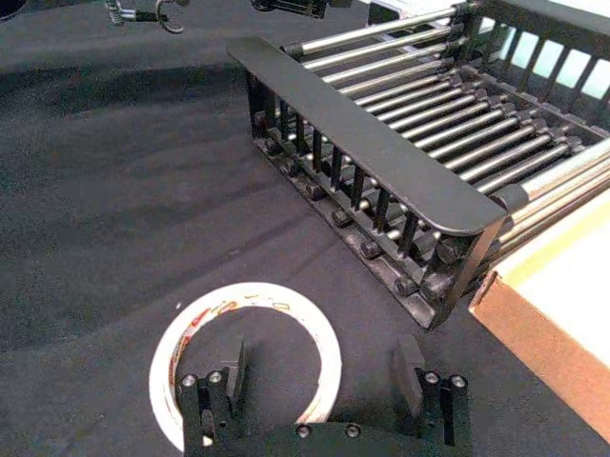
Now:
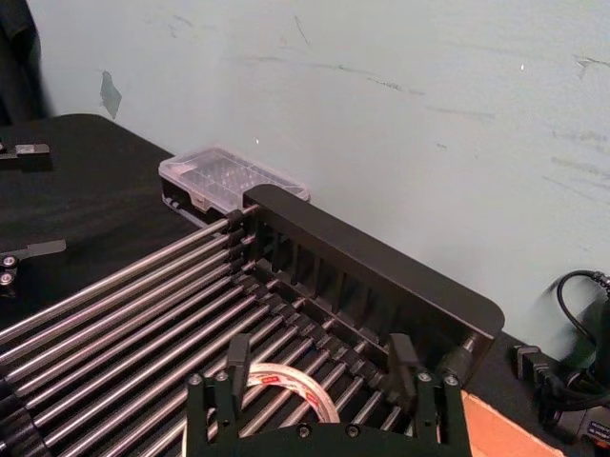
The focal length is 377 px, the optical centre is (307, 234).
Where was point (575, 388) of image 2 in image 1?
out of view
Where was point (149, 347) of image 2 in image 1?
[381, 105]
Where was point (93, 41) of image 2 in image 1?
out of view
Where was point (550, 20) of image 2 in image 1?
out of view
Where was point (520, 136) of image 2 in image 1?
out of view
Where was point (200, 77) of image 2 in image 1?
out of view
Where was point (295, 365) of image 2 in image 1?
[500, 135]
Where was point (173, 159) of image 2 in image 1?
out of view
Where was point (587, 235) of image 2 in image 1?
out of view
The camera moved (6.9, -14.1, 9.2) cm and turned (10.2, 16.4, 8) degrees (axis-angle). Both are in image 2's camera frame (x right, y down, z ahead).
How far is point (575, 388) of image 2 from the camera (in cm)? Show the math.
In image 1: out of view, so can't triangulate
Depth by eye ≈ 25.4 cm
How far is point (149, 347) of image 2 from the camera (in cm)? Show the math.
In image 1: (381, 105)
Lens distortion: small
With the camera's turn undone = (381, 105) rotated by (-10.2, -16.4, -8) degrees = (258, 176)
Parallax in y = 176 - 347 = -171 px
Pixels from centre = 176 - 234 = -58 px
Depth = (focal length × move down - pixels from centre × move ahead) / parallax = (377 × (-14.1) - (-58) × 9.2) / (-171) = (-5315.7 - (-533.6)) / (-171) = -4782.1 / (-171) = 28.0 cm
